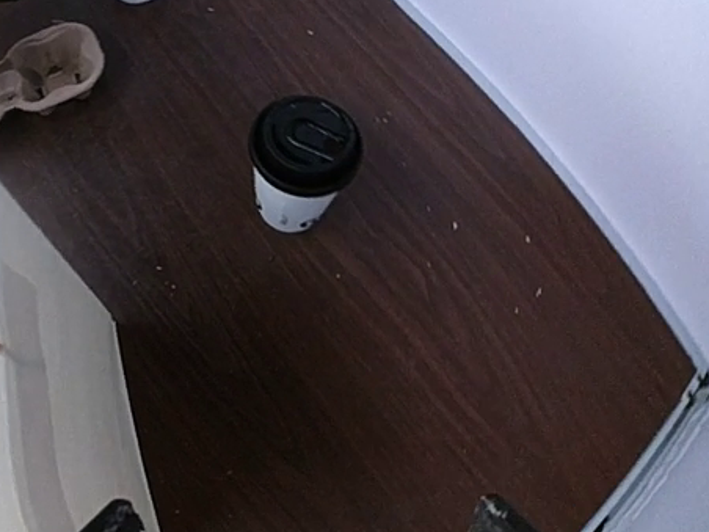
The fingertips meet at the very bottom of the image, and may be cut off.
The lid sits 33.0 centimeters from the gripper's fingertips.
